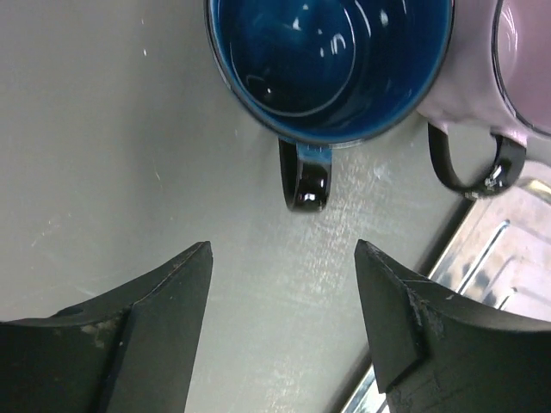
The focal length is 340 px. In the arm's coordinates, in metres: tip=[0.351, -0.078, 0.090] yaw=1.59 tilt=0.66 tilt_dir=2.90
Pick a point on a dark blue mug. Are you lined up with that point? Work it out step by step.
Dark blue mug: at (328, 72)
Going straight down, the gripper lands at: (261, 210)
Error right in the picture ≈ 0.040 m
Error up in the picture ≈ 0.083 m
Picture right, in the arm's axes = (cos(yaw), sin(yaw)) = (cos(1.59), sin(1.59)) = (-0.019, 1.000)
Picture up, in the arm's axes = (-sin(yaw), cos(yaw)) = (-1.000, -0.019)
Move = error right * picture right + error up * picture up = 0.040 * (-0.019, 1.000) + 0.083 * (-1.000, -0.019) = (-0.084, 0.038) m
Goal = tip + move = (0.351, -0.078) + (-0.084, 0.038) = (0.267, -0.040) m
Length of the move = sqrt((-0.084)^2 + 0.038^2) = 0.092 m
Lined up (within 0.02 m)? 0.092 >= 0.02, so no
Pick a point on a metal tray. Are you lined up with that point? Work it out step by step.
Metal tray: at (494, 261)
Going straight down, the gripper lands at: (261, 210)
Error right in the picture ≈ 0.181 m
Error up in the picture ≈ -0.050 m
Picture right, in the arm's axes = (cos(yaw), sin(yaw)) = (cos(1.59), sin(1.59)) = (-0.019, 1.000)
Picture up, in the arm's axes = (-sin(yaw), cos(yaw)) = (-1.000, -0.019)
Move = error right * picture right + error up * picture up = 0.181 * (-0.019, 1.000) + (-0.050) * (-1.000, -0.019) = (0.047, 0.182) m
Goal = tip + move = (0.351, -0.078) + (0.047, 0.182) = (0.398, 0.104) m
Length of the move = sqrt(0.047^2 + 0.182^2) = 0.188 m
Lined up (within 0.02 m)? 0.188 >= 0.02, so no
